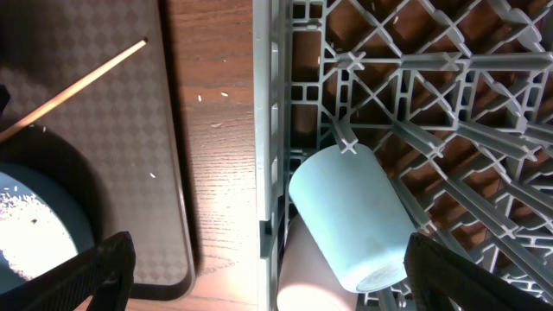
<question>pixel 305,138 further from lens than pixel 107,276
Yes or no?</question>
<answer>Yes.</answer>
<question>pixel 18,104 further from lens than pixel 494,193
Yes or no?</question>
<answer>Yes.</answer>
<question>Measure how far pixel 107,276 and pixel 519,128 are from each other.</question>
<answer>298 mm.</answer>
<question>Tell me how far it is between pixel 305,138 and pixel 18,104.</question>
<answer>313 mm.</answer>
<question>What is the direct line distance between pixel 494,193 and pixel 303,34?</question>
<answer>227 mm.</answer>
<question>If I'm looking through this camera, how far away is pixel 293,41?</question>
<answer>244 mm.</answer>
